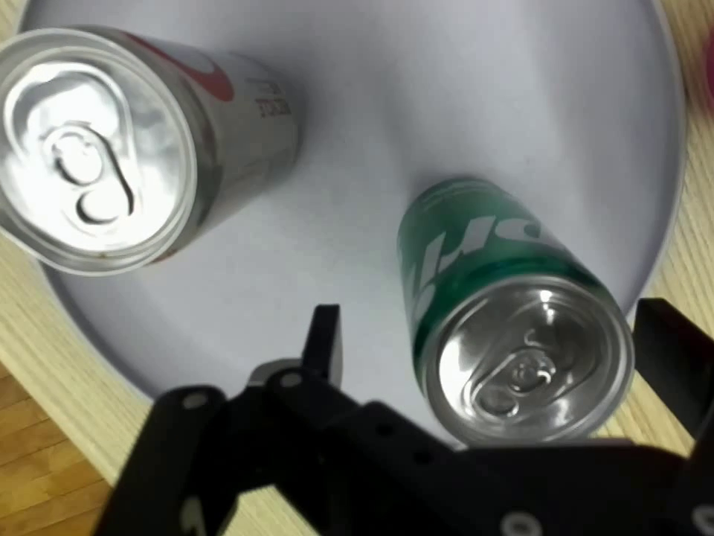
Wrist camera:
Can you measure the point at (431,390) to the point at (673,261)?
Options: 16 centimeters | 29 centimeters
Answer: 16 centimeters
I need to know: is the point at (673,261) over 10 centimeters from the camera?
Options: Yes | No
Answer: Yes
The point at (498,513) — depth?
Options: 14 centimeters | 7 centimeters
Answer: 7 centimeters
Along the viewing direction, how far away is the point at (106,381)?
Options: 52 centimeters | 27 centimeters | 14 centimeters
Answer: 27 centimeters
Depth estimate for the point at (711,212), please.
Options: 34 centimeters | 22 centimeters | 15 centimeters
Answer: 22 centimeters
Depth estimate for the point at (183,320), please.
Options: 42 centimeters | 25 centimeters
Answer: 25 centimeters
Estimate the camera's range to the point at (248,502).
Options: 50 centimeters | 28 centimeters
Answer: 28 centimeters
